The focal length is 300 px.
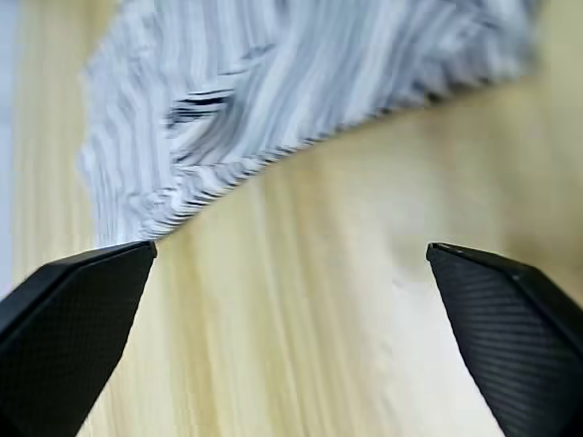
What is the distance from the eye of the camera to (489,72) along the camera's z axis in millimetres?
111

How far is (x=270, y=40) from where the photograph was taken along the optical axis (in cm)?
18.7

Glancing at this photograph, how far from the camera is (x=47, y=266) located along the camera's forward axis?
0.065 m

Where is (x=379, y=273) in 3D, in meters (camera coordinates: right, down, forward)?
(0.040, 0.025, 0.134)

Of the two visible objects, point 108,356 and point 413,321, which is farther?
point 413,321

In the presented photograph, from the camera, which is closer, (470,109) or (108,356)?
(108,356)

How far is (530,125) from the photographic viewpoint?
0.104 meters

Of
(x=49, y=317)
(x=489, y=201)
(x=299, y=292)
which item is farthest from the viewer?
(x=299, y=292)

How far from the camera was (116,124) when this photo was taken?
0.335 metres

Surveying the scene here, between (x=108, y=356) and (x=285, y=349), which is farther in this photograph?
(x=285, y=349)

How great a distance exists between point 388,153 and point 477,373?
0.095 m

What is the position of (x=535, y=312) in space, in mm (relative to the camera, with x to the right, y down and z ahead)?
(45, 17, 53)

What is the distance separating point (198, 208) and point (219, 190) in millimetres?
29

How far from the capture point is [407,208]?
0.130 metres

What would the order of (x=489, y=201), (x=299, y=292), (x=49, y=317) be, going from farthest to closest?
(x=299, y=292)
(x=489, y=201)
(x=49, y=317)

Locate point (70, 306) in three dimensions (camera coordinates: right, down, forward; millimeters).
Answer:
(-44, 18, 61)

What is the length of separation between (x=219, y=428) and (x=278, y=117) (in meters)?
0.209

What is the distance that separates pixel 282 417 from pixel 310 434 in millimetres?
21

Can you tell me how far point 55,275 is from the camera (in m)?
0.062

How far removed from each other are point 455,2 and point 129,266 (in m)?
0.150

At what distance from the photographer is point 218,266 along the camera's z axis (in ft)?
0.713

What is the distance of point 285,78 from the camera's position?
178 mm

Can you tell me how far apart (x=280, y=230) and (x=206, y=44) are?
0.152 metres
